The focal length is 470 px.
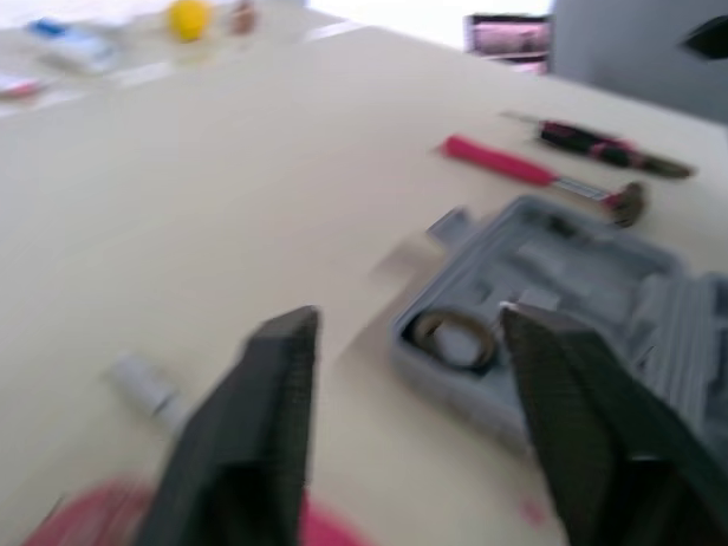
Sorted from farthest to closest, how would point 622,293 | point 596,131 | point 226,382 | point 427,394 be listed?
1. point 596,131
2. point 622,293
3. point 427,394
4. point 226,382

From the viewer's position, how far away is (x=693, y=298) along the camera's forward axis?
253 mm

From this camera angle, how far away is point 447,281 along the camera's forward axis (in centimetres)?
23.4

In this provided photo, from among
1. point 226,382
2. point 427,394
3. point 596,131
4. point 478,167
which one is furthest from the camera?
point 596,131

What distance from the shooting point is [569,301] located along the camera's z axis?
0.258 m

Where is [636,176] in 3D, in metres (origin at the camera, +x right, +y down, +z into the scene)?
(0.257, -0.091, 0.430)

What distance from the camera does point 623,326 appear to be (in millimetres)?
248

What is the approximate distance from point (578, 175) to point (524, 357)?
0.381m

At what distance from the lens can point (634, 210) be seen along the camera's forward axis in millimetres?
353

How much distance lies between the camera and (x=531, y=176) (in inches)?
15.21

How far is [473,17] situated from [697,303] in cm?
87.5

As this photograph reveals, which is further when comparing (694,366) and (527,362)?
(694,366)

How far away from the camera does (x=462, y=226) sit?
27.2cm

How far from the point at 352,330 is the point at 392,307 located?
27mm

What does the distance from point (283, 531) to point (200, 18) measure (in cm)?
63.3

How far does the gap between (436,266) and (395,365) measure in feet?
0.266

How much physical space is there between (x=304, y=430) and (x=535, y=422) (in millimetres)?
41

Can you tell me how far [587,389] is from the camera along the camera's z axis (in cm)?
6.5

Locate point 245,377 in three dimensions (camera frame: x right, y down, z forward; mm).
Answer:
(-17, 15, 69)

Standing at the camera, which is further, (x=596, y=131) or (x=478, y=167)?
(x=596, y=131)

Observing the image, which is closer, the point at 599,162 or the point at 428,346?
the point at 428,346

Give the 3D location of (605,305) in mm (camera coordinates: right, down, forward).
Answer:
(137, 18, 260)

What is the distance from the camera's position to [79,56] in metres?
0.456
